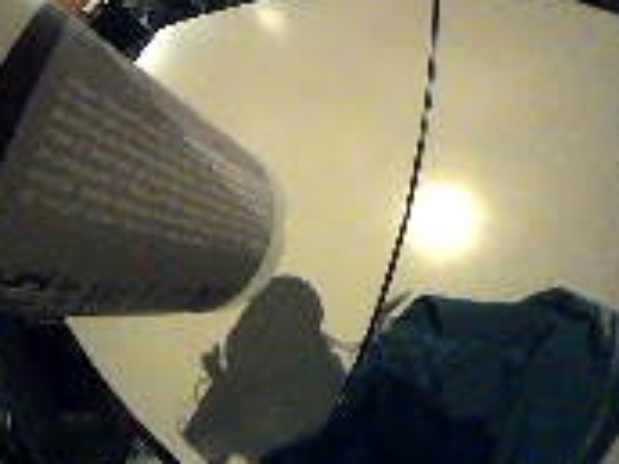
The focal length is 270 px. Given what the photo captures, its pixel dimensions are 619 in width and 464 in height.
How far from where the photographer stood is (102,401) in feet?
2.754

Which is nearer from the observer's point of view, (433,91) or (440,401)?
(440,401)

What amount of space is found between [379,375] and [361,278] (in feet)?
0.300

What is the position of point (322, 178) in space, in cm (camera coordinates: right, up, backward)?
(1.5, 6.2, -31.1)

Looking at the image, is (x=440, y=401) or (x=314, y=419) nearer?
(x=440, y=401)

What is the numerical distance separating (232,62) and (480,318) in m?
0.550

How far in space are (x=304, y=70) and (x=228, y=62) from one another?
18.8 centimetres

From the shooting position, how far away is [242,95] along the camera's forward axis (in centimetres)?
40.3

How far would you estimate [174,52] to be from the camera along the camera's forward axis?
558mm

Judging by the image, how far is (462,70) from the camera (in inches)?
11.60

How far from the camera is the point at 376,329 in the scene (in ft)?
0.843

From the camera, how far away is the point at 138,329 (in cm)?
34.0

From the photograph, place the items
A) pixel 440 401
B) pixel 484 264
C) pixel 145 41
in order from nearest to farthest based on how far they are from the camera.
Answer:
pixel 440 401 → pixel 484 264 → pixel 145 41

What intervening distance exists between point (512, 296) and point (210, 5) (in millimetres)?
2548

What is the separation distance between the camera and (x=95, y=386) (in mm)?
875

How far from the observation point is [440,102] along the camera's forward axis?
29.2 cm

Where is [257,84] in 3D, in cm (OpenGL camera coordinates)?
(-8.4, 24.2, -40.0)

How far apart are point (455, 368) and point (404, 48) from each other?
1.264ft

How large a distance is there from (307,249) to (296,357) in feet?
0.366

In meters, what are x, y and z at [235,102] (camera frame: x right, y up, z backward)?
(-0.120, 0.212, -0.404)

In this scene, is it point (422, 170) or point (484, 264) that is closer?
point (484, 264)

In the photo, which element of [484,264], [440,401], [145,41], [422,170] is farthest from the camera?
[145,41]

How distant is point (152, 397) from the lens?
302mm
